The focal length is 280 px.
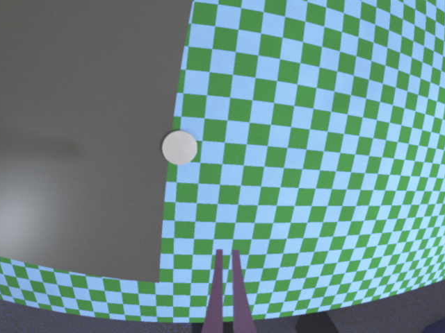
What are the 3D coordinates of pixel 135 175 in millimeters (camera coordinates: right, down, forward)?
(-57, 6, 175)

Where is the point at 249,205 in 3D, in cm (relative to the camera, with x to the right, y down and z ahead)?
(1.9, 2.8, 19.5)

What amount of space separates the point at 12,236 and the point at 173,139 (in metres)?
0.157

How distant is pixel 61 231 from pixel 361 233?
0.248m

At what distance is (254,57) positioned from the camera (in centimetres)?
16.3

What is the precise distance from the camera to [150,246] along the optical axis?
0.634ft

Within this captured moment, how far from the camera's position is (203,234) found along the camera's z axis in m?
0.197

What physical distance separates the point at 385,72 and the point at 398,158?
0.075 m

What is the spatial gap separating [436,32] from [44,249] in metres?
0.376

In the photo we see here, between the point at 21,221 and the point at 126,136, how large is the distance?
0.113 metres

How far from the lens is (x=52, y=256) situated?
0.185 metres

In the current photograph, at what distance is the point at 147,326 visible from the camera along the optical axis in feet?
3.722

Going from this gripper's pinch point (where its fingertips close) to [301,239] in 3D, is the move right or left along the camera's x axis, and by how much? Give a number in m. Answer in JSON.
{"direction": "right", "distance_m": 0.062}

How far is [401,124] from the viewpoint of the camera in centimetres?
19.5

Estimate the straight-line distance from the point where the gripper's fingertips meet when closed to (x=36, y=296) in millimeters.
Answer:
211

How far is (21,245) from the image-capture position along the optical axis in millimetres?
178

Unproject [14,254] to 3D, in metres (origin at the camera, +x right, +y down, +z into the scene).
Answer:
(-0.174, 0.073, 0.179)

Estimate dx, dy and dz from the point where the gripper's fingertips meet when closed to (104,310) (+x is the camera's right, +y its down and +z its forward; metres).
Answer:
(-0.107, 0.092, 0.101)

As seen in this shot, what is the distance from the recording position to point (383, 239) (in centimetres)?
23.1

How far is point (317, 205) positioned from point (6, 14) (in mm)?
267

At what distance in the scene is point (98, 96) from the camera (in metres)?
0.156
